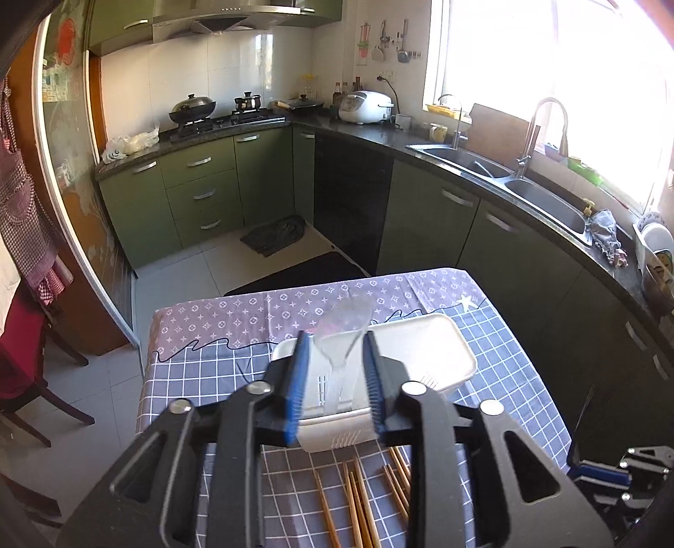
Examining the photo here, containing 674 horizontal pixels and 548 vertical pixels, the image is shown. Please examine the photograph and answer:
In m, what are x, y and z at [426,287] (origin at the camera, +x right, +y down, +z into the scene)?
(0.169, 0.021, 0.458)

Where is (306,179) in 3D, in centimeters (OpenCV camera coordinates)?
(-19.0, -63.5, 162.4)

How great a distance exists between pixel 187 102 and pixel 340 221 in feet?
4.096

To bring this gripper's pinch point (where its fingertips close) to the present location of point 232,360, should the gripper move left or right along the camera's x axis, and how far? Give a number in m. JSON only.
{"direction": "left", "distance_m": 0.144}

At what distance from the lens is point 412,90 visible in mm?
1257

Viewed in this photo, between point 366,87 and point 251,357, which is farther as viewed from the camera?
point 366,87

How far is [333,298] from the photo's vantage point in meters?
0.431

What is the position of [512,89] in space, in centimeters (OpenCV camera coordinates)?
(90.9, -95.7, 82.6)

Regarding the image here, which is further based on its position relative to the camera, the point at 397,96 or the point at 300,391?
the point at 397,96

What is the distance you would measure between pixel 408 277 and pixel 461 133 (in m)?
1.119

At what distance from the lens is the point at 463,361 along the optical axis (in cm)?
17.3

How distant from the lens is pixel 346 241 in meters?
1.530

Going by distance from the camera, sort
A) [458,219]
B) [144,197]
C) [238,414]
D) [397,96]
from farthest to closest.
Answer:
[397,96] → [144,197] → [458,219] → [238,414]

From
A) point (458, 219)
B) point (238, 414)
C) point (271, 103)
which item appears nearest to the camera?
point (238, 414)

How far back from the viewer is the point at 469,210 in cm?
77.3

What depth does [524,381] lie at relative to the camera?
304 millimetres

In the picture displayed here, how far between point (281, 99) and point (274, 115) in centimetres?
41.8

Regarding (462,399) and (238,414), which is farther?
(462,399)

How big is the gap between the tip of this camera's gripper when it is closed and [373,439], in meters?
0.201

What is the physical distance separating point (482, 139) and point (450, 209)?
588 mm

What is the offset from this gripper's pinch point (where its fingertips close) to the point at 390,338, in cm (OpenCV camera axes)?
(4.4, 1.5, 6.9)

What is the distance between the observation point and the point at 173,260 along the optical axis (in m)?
1.549

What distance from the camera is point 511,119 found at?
0.875 metres

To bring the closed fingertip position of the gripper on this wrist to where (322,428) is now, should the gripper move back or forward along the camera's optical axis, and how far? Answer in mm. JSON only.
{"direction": "forward", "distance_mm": 20}

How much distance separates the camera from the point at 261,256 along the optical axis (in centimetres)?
166.3

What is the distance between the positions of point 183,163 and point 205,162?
141mm

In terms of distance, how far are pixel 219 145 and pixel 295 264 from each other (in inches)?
35.00
